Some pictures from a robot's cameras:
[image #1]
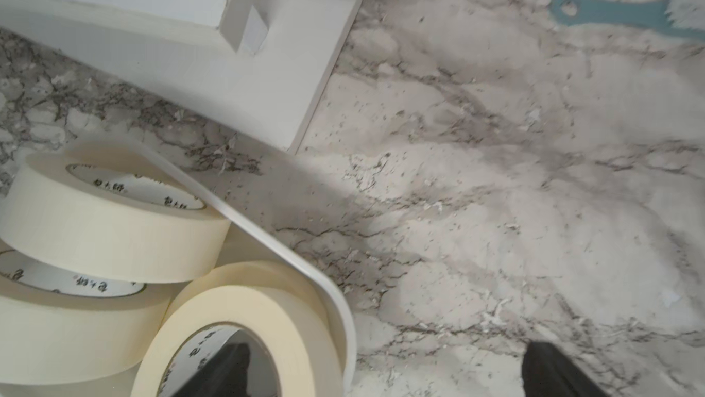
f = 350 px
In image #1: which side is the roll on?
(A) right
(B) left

B

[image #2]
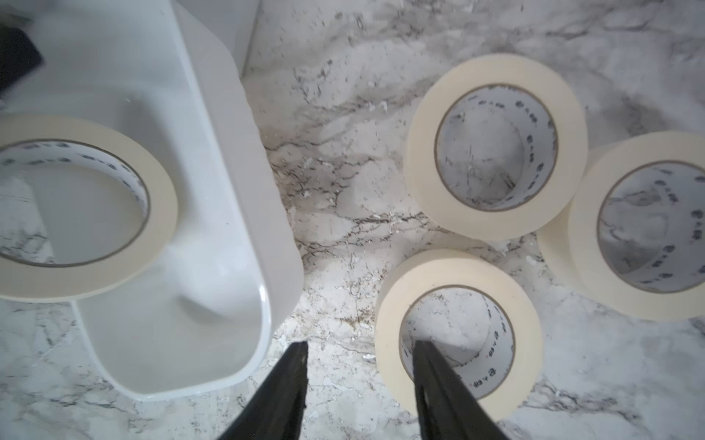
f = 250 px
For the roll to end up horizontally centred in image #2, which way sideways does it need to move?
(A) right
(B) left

B

